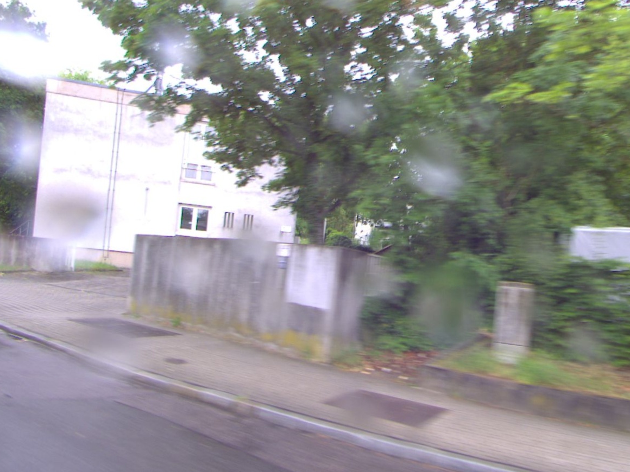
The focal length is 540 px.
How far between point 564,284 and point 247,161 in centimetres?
985

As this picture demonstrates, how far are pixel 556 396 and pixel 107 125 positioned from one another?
28.1 metres

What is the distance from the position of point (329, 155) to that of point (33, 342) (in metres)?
5.97

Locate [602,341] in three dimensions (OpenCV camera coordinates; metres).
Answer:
(4.01, 1.41, 6.91)

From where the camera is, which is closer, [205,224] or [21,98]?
[21,98]

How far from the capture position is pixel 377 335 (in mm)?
9449

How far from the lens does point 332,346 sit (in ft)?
27.5

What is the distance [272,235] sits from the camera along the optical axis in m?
30.1

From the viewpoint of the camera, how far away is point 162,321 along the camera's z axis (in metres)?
11.5

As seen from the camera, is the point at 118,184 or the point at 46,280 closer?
the point at 46,280

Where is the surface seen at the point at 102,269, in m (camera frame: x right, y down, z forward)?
(-8.87, 1.43, 24.41)

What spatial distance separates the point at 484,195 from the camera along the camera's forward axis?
28.6 ft

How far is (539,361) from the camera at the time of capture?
6.59 metres

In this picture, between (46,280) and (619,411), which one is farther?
(46,280)

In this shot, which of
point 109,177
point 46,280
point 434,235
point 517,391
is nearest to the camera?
point 517,391

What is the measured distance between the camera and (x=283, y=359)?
28.4ft

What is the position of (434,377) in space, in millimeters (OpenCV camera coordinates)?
(1601, 1825, 6950)

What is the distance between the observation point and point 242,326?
9.86 metres

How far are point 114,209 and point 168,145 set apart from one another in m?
4.14

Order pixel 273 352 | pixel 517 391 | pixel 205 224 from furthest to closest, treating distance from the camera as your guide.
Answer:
pixel 205 224 > pixel 273 352 > pixel 517 391

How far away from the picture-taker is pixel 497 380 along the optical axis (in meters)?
6.41

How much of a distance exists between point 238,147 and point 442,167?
7590mm

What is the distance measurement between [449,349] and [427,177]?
3.69 m
